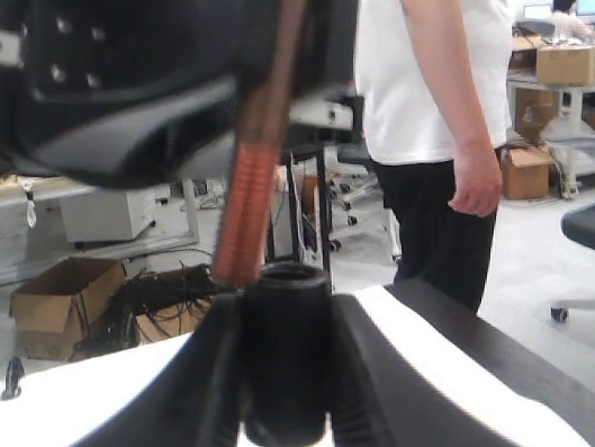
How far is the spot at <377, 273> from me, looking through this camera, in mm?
Roughly 2439 mm

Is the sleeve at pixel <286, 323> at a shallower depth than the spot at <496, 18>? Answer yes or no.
Yes

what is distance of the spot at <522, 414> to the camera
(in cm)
Roughly 57.7 cm

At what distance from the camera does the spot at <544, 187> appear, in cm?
Roughly 306.6 cm

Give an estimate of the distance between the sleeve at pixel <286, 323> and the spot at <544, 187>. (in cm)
Roughly 326.5 cm

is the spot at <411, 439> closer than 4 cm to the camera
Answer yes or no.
No

